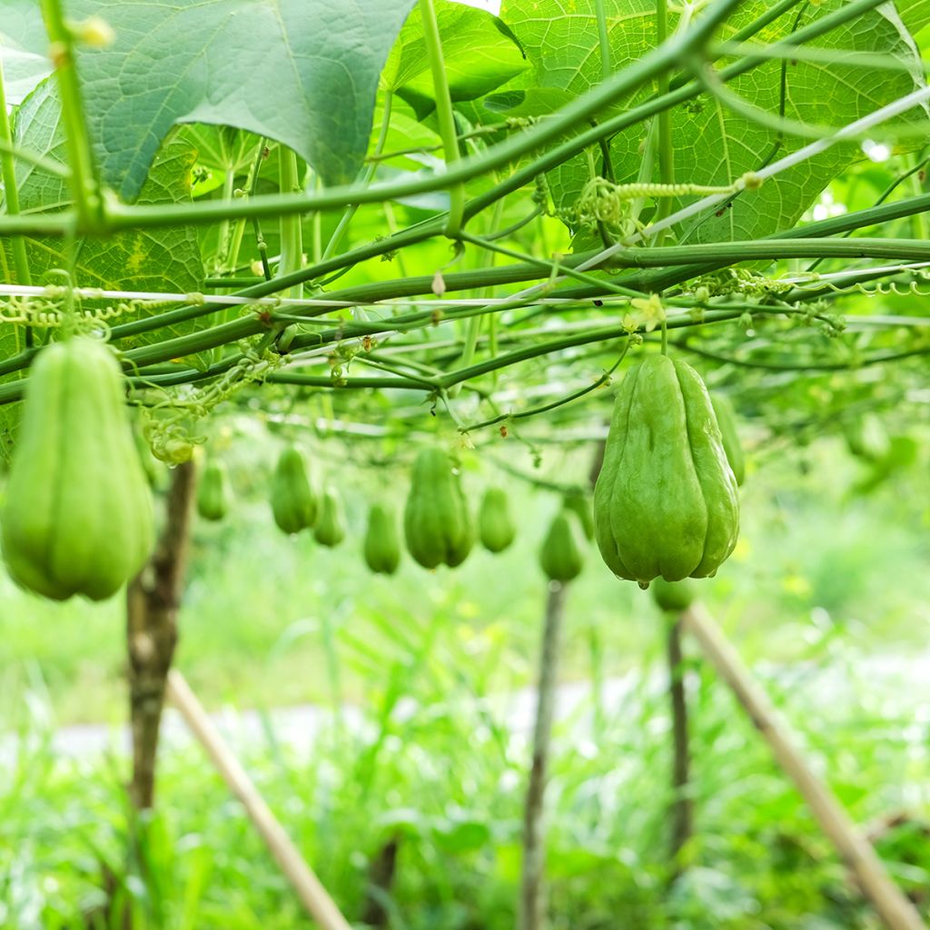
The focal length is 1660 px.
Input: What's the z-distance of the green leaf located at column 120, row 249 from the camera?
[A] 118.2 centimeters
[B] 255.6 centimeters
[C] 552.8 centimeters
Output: [A]
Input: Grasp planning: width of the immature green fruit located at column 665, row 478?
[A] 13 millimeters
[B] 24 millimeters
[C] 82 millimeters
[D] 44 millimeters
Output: [C]
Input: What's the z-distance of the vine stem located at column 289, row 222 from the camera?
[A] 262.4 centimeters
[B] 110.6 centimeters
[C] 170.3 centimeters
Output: [B]
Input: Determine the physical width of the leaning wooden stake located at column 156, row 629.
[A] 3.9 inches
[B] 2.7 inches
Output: [B]
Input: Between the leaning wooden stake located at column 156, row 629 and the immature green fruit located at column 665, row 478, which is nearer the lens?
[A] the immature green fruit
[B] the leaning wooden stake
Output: [A]
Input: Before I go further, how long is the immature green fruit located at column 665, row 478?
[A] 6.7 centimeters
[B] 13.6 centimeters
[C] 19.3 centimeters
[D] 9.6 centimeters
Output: [B]
